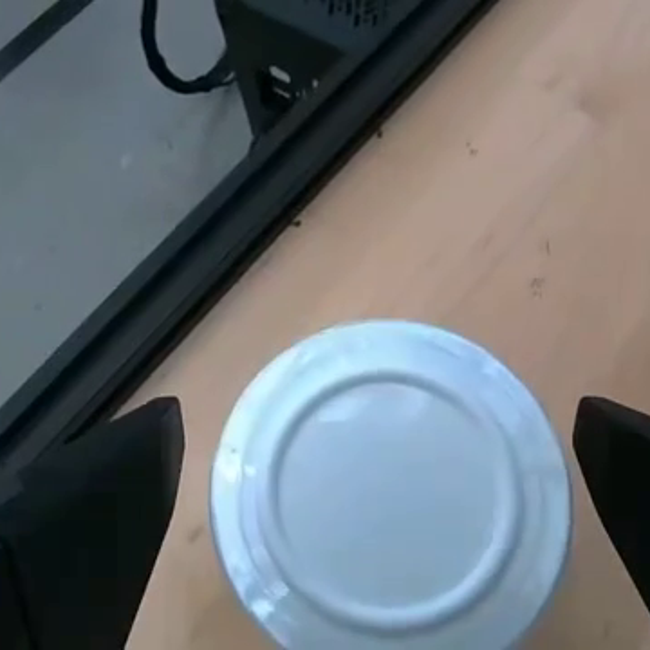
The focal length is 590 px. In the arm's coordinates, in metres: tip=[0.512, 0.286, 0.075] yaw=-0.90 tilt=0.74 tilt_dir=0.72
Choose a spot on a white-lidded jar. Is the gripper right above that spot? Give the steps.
White-lidded jar: at (394, 486)
Going straight down, the gripper lands at: (378, 433)
Gap right in the image: about 0.000 m
Gap up in the image: about -0.015 m
Image right, in the arm's axes = (cos(yaw), sin(yaw)) = (cos(-0.90), sin(-0.90)) = (0.622, -0.783)
Image up, in the arm's axes = (-sin(yaw), cos(yaw)) = (0.783, 0.622)
Move = gap right * image right + gap up * image up = 0.000 * (0.622, -0.783) + (-0.015) * (0.783, 0.622) = (-0.012, -0.009) m
Target = tip + move = (0.512, 0.286) + (-0.012, -0.009) = (0.500, 0.277) m
Distance to move = sqrt((-0.012)^2 + (-0.009)^2) = 0.015 m
Lined up (within 0.02 m)? 0.015 < 0.02, so yes
